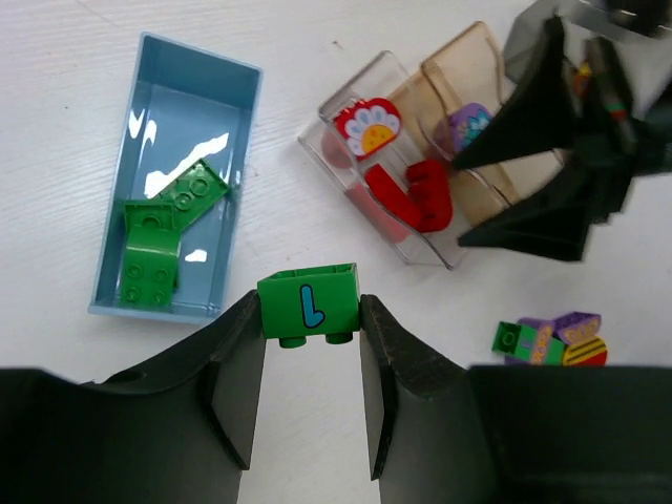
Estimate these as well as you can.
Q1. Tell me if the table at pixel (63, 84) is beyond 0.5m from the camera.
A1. No

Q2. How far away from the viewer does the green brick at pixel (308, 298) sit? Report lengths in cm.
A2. 13.4cm

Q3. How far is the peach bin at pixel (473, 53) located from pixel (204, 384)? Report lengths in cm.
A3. 38.3cm

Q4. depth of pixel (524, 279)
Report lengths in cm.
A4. 43.1cm

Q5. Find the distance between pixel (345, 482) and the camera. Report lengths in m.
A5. 0.356m

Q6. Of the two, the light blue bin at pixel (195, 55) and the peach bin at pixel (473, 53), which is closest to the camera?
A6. The light blue bin

